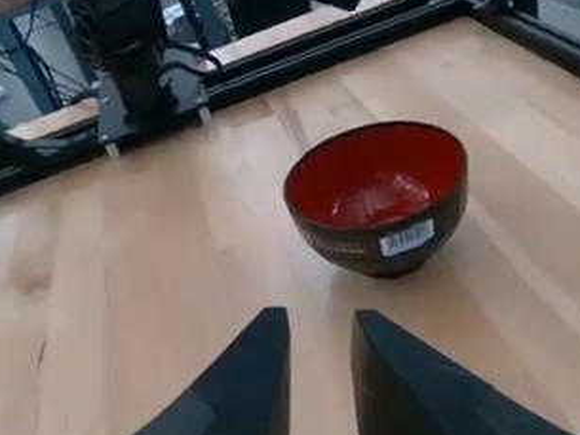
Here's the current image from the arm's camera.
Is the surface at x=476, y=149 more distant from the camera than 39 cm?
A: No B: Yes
B: Yes
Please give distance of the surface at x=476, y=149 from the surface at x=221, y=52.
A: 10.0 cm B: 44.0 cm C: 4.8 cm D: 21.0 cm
B: 44.0 cm
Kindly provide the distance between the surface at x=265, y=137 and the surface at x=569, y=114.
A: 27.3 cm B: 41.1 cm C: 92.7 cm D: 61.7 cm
A: 27.3 cm
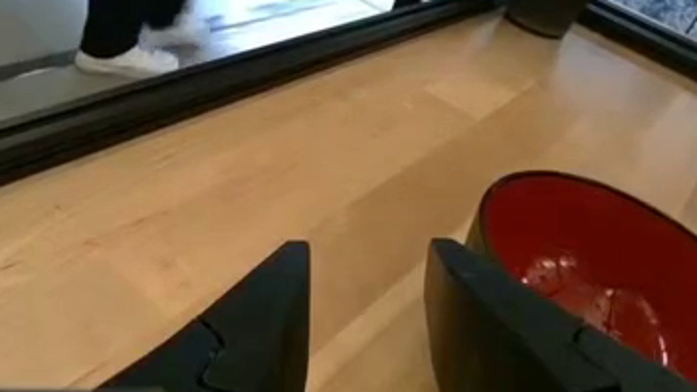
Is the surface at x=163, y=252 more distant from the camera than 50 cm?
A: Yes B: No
B: No
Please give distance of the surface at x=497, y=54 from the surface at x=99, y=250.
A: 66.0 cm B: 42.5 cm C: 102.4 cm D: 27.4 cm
B: 42.5 cm
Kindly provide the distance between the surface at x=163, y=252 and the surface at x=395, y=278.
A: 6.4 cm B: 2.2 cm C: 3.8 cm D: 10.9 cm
D: 10.9 cm
